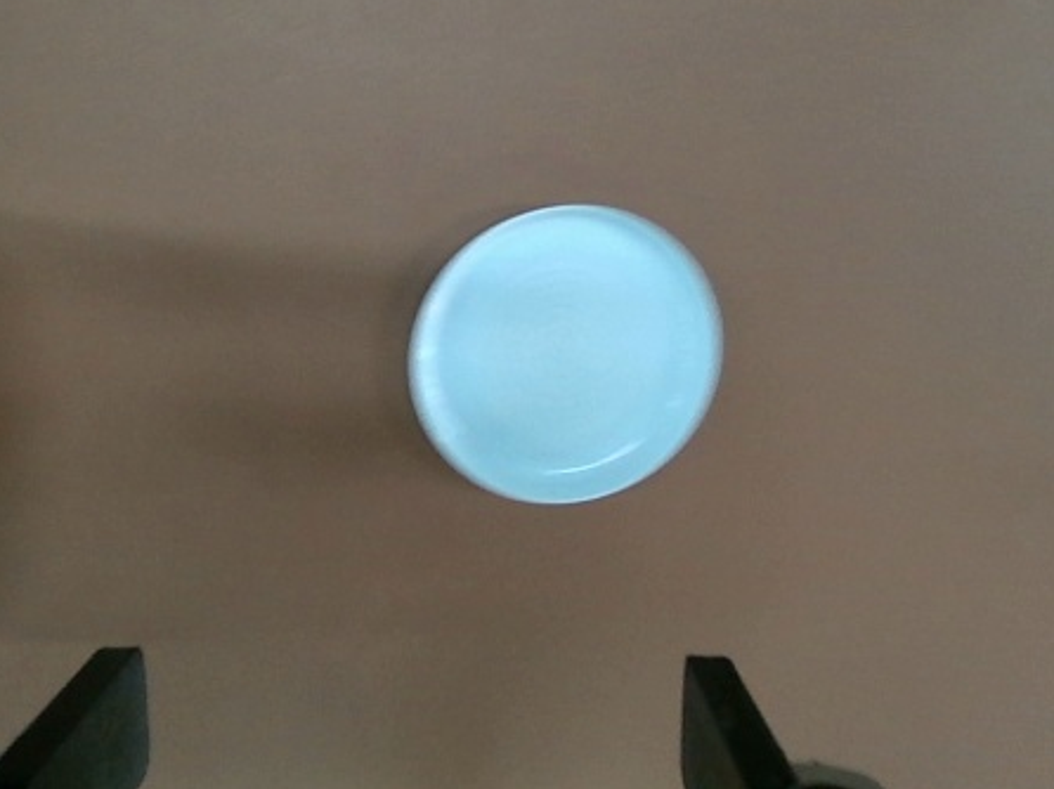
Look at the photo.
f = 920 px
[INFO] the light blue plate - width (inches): 7.4
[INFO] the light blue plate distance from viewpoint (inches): 22.2
